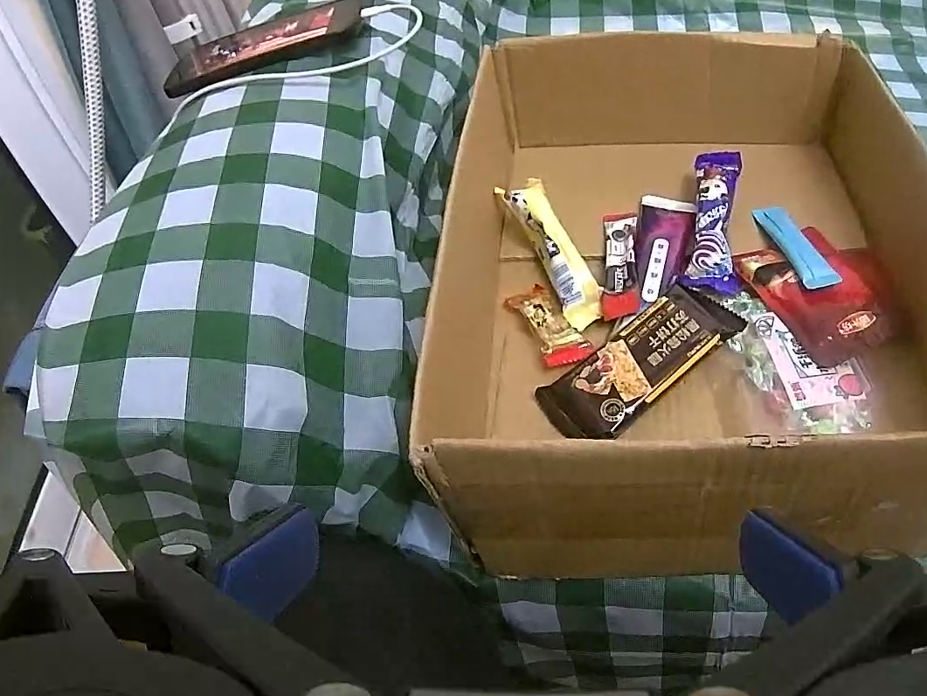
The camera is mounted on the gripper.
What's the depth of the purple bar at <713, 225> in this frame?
40.7cm.

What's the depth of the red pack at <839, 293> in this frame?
36.6cm.

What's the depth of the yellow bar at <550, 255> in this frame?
40.9cm.

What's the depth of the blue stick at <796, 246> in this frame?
39.5cm.

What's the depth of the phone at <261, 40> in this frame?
42.8cm.

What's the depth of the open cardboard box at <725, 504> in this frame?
26.6cm.

